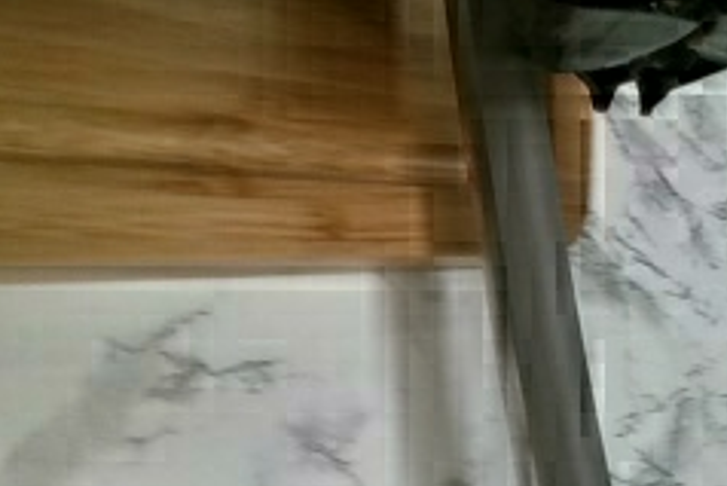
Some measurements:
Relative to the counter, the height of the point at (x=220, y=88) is 1.9 centimetres.
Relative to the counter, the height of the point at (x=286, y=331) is 0.0 centimetres.
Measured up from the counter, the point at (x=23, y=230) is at 2.0 centimetres.
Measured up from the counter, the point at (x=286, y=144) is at 1.9 centimetres.
